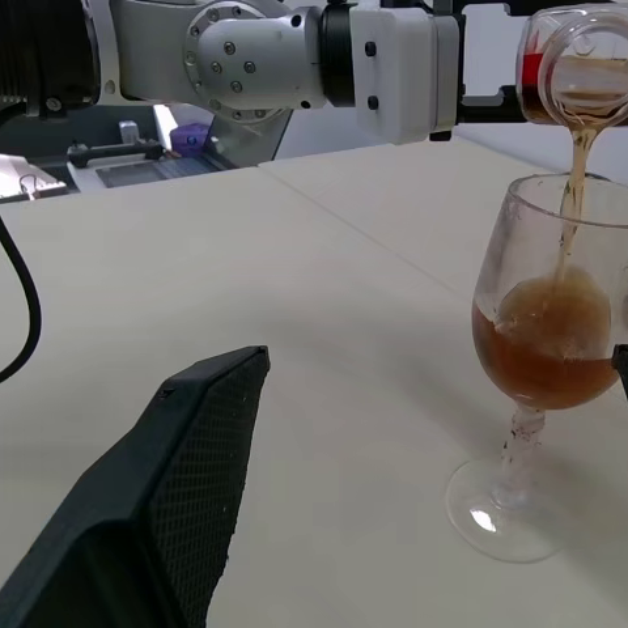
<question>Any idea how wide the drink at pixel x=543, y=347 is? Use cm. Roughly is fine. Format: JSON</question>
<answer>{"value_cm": 5}</answer>
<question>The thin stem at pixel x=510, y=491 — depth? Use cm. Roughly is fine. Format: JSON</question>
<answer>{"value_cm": 28}</answer>
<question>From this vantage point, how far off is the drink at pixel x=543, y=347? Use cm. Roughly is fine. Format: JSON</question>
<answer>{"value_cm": 19}</answer>
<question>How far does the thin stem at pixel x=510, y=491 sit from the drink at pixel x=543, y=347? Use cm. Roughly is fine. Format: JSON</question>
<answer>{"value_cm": 13}</answer>
